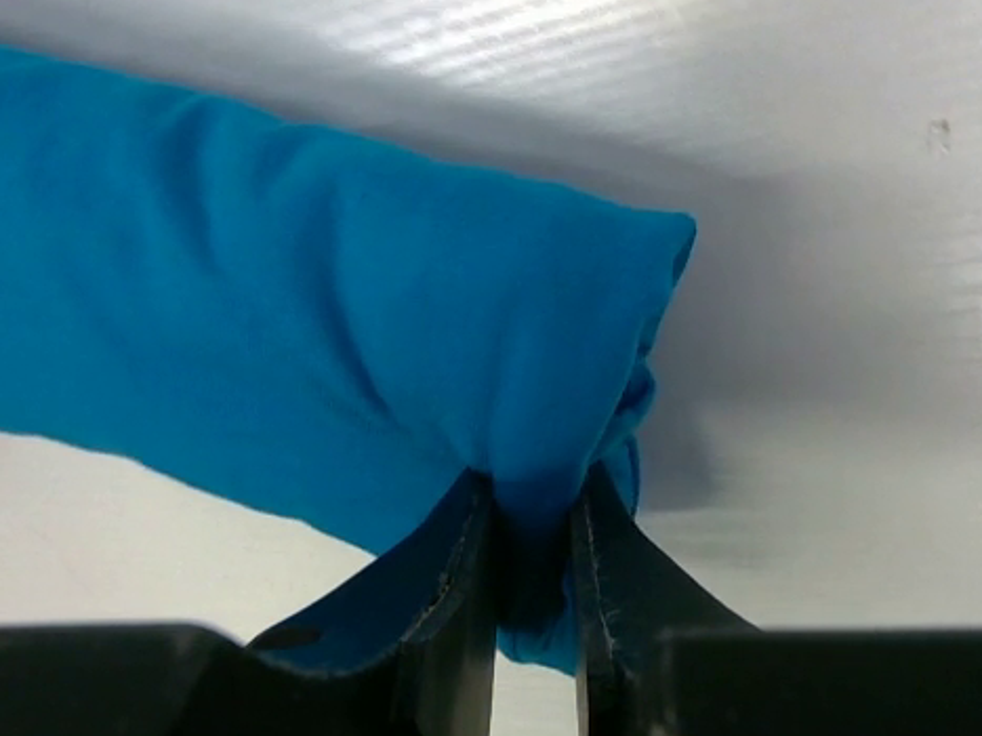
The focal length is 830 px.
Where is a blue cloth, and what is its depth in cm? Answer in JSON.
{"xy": [308, 320], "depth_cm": 13.1}
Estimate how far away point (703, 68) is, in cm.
14.2
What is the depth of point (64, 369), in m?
0.153
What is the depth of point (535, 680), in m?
0.216
